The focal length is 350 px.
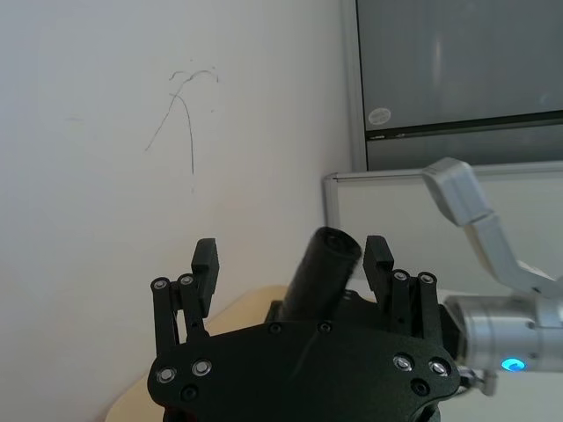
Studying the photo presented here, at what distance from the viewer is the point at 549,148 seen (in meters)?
1.044

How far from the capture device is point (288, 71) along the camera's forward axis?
28.34 inches

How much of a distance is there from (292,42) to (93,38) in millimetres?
478

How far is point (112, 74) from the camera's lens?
355 mm

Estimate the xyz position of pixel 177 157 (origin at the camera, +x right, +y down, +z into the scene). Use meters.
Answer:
(-0.135, -0.071, 0.452)

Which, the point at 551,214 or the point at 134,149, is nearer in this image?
the point at 134,149

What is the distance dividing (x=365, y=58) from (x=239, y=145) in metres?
0.849

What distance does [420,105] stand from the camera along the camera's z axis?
117.1cm

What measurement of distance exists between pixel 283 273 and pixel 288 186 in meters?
0.199

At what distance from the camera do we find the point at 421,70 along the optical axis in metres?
1.145

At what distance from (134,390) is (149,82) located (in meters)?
0.377

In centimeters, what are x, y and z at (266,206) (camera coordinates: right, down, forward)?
(-2.7, -1.2, 68.6)

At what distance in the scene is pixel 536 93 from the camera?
1.026 m

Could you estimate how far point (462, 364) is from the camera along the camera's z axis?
10.14 inches

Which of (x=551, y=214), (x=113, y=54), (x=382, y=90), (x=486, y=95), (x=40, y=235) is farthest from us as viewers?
(x=382, y=90)

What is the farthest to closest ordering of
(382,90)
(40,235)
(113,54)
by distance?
(382,90), (113,54), (40,235)

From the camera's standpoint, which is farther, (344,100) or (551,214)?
(344,100)

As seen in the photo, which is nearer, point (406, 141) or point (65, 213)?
point (65, 213)

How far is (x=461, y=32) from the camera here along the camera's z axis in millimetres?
1071

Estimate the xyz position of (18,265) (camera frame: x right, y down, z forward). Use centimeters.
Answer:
(-23.6, 4.8, 30.8)

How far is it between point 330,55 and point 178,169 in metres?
0.678

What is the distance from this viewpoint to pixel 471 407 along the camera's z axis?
1.741 ft

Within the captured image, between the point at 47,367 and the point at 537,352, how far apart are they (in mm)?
431
